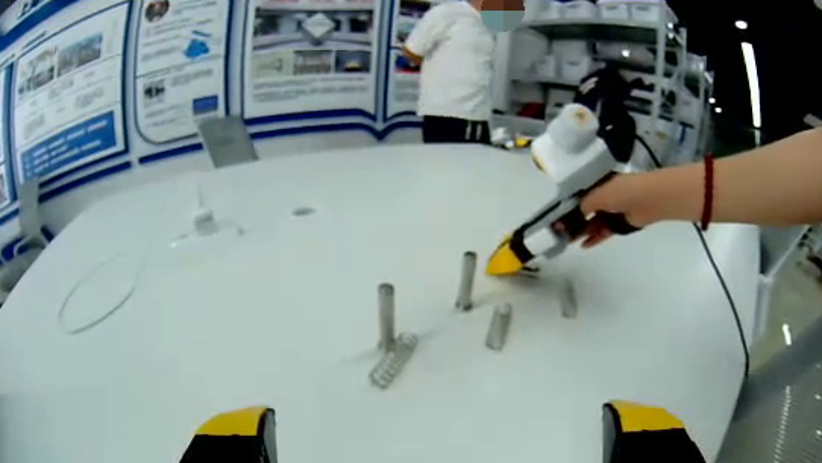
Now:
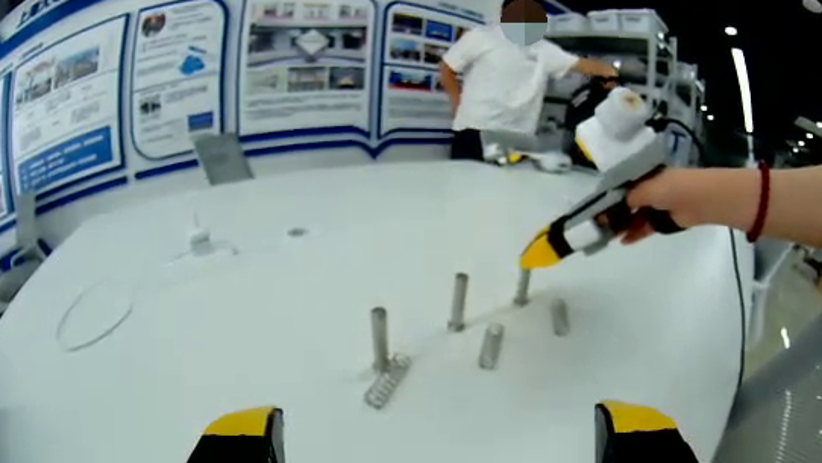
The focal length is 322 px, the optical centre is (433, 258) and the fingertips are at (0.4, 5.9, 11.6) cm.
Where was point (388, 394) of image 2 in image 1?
[394, 374]
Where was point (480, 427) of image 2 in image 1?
[487, 409]
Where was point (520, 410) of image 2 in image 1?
[528, 393]
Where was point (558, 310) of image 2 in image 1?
[566, 291]
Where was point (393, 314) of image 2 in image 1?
[400, 291]
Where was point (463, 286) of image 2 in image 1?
[471, 264]
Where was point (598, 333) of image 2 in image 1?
[605, 316]
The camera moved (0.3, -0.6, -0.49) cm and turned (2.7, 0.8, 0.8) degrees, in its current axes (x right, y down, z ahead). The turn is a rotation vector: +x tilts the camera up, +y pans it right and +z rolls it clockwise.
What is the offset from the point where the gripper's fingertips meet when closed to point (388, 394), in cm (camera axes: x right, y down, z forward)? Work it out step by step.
In image 1: (394, 374)
Lens distortion: small
With the camera's turn undone = (394, 374) rotated by (-2.7, -0.8, -0.8) degrees = (390, 392)
Shift in x = 390 − 388 = 2 px, too small to triangulate
Estimated depth ≈ 22.4 cm
Right of the camera ≈ -3.4 cm
Down from the camera ≈ 10.2 cm
From the fingertips = (right, down, depth) − fingertips = (-3.4, 10.2, 22.4) − (0.4, 5.9, 11.6) = (-3.8, 4.3, 10.8) cm
Between the fingers? no
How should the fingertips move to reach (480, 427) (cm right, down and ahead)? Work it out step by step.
In image 1: (487, 409)
Lens distortion: too large to triangulate
Estimated depth ≈ 20.4 cm
Right of the camera ≈ 3.3 cm
Down from the camera ≈ 11.9 cm
From the fingertips = (right, down, depth) − fingertips = (3.3, 11.9, 20.4) − (0.4, 5.9, 11.6) = (2.9, 6.0, 8.8) cm
Between the fingers? no
